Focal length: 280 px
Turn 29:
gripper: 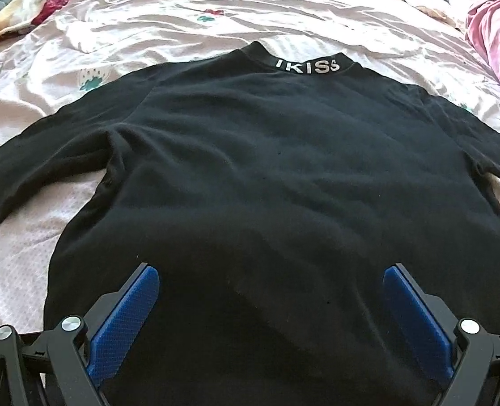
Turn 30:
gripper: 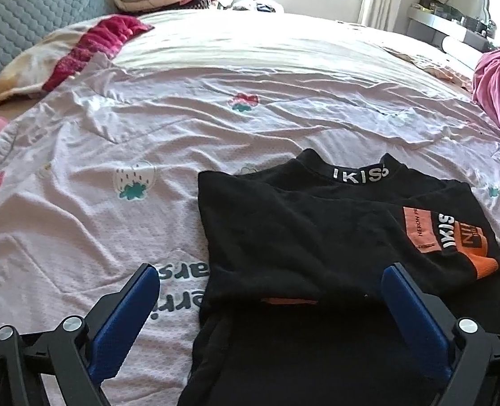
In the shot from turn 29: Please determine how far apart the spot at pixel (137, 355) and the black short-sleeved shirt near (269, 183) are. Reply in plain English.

About 159 millimeters, straight-line.

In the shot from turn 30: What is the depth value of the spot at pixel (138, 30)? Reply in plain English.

Depth: 856 millimeters.

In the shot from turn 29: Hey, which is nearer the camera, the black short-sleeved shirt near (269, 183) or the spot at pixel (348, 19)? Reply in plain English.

Should be the black short-sleeved shirt near (269, 183).

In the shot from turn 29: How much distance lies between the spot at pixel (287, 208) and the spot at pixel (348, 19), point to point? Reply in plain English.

It's about 527 millimeters.

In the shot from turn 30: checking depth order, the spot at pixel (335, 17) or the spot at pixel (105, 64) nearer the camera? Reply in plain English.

Closer: the spot at pixel (105, 64)

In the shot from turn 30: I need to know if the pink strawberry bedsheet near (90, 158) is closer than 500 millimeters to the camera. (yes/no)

yes

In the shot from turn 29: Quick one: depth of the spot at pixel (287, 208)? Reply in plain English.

Around 204 millimeters.

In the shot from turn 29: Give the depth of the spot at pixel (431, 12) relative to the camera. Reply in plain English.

Roughly 664 millimeters from the viewpoint.

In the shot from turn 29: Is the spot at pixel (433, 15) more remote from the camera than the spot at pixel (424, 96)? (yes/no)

yes

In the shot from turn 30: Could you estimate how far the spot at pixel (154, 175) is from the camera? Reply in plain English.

Close to 329 millimeters.

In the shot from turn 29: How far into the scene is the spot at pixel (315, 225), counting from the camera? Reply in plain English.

Its depth is about 195 millimeters.

